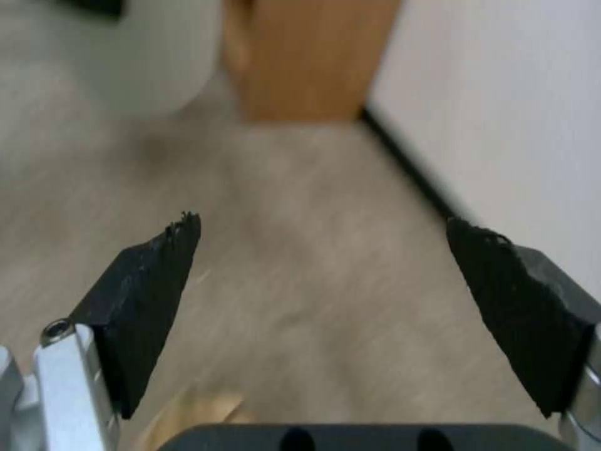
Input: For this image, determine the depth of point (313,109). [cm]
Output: About 67.8 centimetres.
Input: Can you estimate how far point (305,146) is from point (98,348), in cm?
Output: About 57.6 centimetres.
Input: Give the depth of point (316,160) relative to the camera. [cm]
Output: About 60.9 centimetres.
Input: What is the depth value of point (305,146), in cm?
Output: About 62.3 centimetres.
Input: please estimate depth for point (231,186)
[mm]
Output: About 491 millimetres.
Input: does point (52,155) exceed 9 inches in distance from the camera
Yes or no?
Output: Yes.
